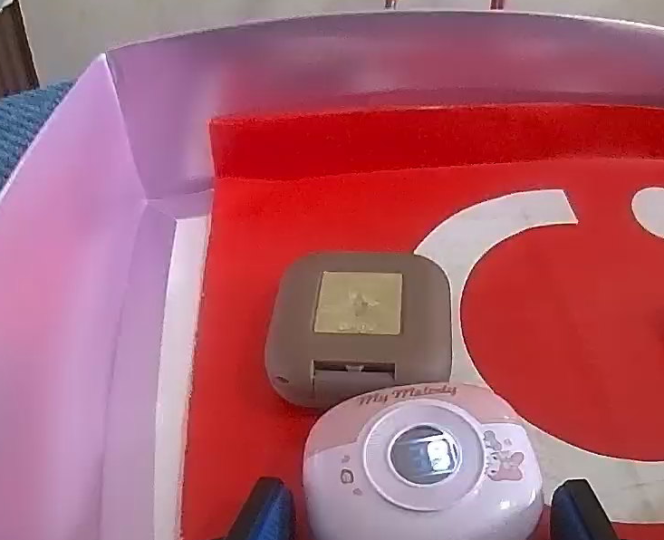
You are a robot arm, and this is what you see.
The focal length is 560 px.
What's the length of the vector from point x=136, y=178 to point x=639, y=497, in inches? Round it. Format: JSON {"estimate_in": 8}
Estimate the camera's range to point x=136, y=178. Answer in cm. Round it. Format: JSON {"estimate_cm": 21}
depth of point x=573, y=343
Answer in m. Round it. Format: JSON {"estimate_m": 0.16}
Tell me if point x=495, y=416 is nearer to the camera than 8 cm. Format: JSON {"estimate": false}
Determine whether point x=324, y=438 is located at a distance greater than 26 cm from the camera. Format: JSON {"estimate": false}
